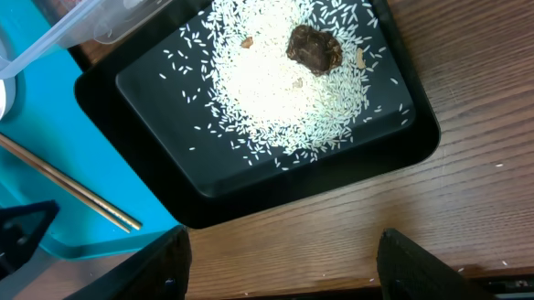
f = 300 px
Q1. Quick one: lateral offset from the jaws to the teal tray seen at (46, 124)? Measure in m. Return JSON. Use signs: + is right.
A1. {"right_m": -0.286}

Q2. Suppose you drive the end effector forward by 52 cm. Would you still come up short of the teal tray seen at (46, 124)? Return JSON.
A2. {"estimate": false}

